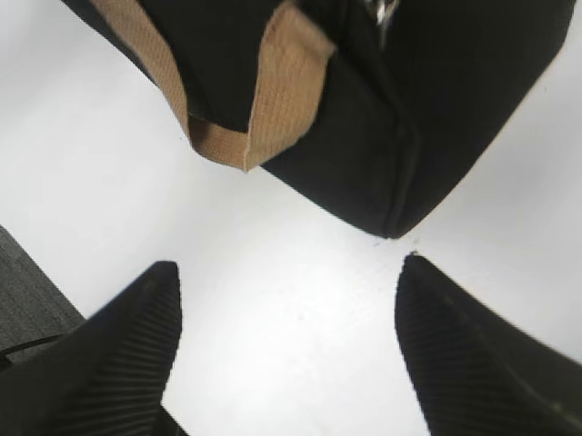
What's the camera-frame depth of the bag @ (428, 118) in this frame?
~0.277 metres
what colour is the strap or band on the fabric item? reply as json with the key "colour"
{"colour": "tan"}
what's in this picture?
a black fabric item with a tan strap or trim lies on a white surface, with two dark gripper fingers at the bottom of the view.
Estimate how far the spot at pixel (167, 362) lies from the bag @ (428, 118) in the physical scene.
~0.223 metres
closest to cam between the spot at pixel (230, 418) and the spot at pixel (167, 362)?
the spot at pixel (167, 362)
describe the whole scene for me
a black fabric item with a tan band and a small shiny piece near the top edge rests on a plain white surface. two blurry dark gripper fingers reach in from the bottom corners. a patch of dark grey shows at the left edge, beyond the white surface.
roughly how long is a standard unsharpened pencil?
about 19 cm
